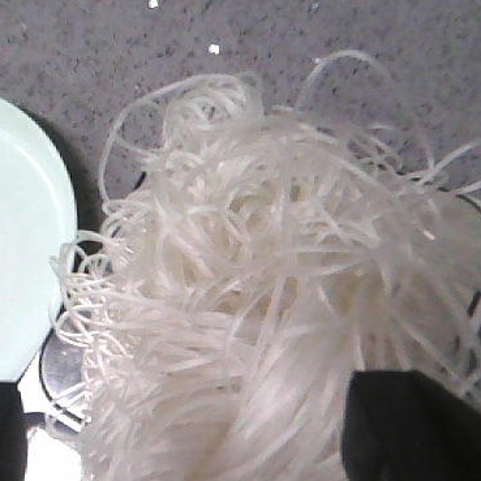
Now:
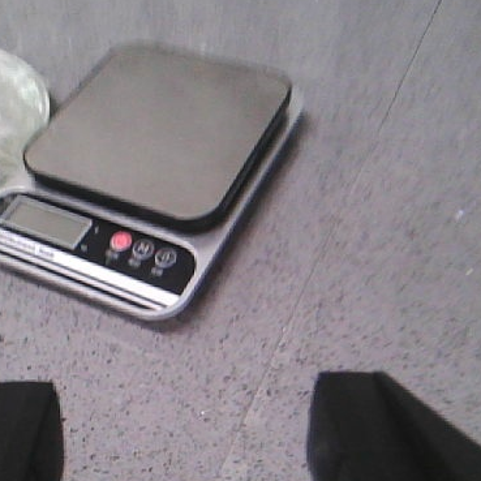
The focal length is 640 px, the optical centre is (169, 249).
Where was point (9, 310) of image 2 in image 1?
out of view
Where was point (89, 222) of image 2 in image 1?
out of view
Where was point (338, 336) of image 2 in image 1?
out of view
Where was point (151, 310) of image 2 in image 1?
out of view
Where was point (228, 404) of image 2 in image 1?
out of view
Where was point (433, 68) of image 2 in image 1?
out of view
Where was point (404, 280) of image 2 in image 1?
out of view
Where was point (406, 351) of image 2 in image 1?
out of view
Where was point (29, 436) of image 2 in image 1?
on the gripper
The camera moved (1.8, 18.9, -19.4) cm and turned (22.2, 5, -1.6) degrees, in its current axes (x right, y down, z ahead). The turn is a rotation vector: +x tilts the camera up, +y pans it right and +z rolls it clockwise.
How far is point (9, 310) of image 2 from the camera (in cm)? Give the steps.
Same point in image 1: out of view, so can't triangulate
Estimated depth ≈ 37.0 cm
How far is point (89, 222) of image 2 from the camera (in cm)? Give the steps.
Same point in image 1: out of view, so can't triangulate
Estimated depth ≈ 38.0 cm
